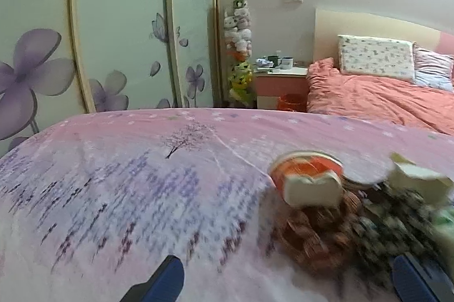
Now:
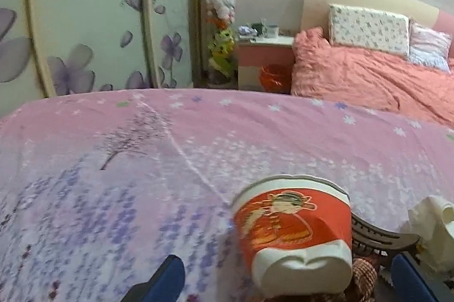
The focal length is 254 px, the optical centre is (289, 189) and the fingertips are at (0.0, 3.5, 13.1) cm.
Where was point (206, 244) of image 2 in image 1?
[250, 195]
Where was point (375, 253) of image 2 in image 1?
[359, 192]
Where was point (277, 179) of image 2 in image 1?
[296, 152]
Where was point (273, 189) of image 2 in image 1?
[294, 156]
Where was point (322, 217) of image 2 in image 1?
[322, 164]
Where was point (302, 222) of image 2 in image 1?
[312, 166]
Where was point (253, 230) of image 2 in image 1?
[283, 172]
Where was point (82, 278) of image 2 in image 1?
[157, 218]
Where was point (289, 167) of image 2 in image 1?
[304, 150]
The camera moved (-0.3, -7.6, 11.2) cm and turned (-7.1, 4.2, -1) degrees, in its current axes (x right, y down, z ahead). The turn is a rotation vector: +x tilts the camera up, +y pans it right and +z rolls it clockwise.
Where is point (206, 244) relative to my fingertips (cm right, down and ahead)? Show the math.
Same point in image 1: (250, 195)
Lens distortion: small
With the camera's turn undone = (250, 195) rotated by (7.1, -4.2, 1) degrees = (231, 162)
Shift in y = 162 − 244 = -82 px
Pixels from centre = 162 − 189 = -27 px
Depth = (focal length × move down − pixels from centre × move ahead) / shift = (254 × (-7.6) − (-27) × 11.2) / (-82) = (-1930.4 − (-302.4)) / (-82) = -1628 / (-82) = 19.9 cm
Right of the camera ≈ -6.9 cm
Down from the camera ≈ 4.6 cm
From the fingertips = (right, down, depth) − fingertips = (-6.9, 4.6, 19.9) − (0.0, 3.5, 13.1) = (-6.9, 1.1, 6.8) cm
Would the fingertips close on that exact spot? no
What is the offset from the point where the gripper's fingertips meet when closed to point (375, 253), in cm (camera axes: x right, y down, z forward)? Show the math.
Same point in image 1: (359, 192)
Lens distortion: small
With the camera's turn undone = (359, 192) rotated by (7.1, -4.2, 1) degrees = (340, 162)
Shift in y = 162 − 253 = -91 px
Pixels from centre = 162 − 189 = -27 px
Depth = (focal length × move down − pixels from centre × move ahead) / shift = (254 × (-7.6) − (-27) × 11.2) / (-91) = (-1930.4 − (-302.4)) / (-91) = -1628 / (-91) = 17.9 cm
Right of the camera ≈ 6.5 cm
Down from the camera ≈ 4.9 cm
From the fingertips = (right, down, depth) − fingertips = (6.5, 4.9, 17.9) − (0.0, 3.5, 13.1) = (6.5, 1.4, 4.8) cm
Would the fingertips close on that exact spot? no
